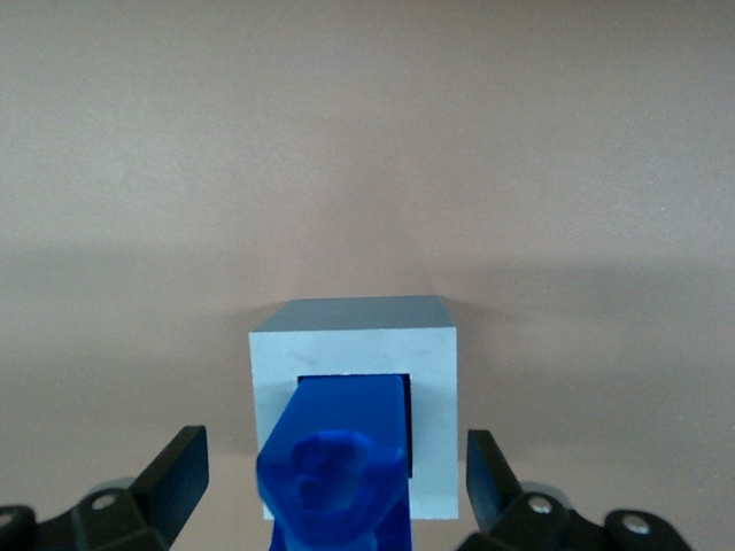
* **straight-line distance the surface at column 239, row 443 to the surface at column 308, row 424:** 0.150m
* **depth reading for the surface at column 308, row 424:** 0.155m
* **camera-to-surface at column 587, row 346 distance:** 0.265m
